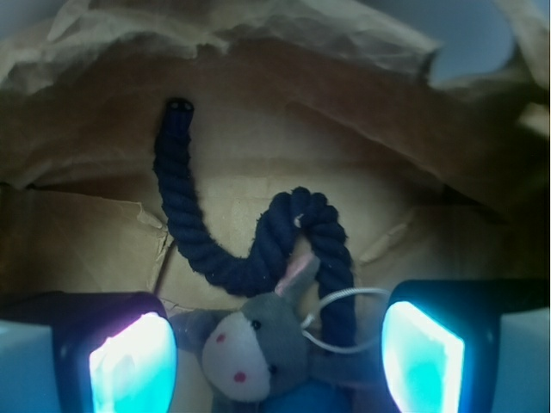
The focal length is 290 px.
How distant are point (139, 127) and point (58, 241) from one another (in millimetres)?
83

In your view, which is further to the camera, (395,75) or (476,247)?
(476,247)

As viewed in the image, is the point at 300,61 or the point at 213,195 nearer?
the point at 300,61

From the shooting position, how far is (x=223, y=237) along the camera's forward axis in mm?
149

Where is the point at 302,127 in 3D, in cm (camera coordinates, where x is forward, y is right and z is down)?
(13.6, 1.9, -4.0)

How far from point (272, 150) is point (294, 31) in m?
0.080

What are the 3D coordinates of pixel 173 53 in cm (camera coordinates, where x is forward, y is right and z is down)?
(8.2, -2.6, -4.7)

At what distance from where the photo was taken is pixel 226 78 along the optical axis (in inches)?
4.54

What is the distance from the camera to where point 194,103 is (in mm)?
127

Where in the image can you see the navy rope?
(257,250)

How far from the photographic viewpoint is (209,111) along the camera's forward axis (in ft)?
0.431

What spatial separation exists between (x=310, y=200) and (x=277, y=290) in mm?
40

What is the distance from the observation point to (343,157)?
0.143m

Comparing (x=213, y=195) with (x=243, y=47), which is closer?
(x=243, y=47)

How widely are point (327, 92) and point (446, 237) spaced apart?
0.093 meters

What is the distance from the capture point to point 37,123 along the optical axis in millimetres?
109

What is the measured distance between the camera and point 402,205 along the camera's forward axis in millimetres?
140

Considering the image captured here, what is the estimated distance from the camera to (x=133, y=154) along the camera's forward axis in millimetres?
152
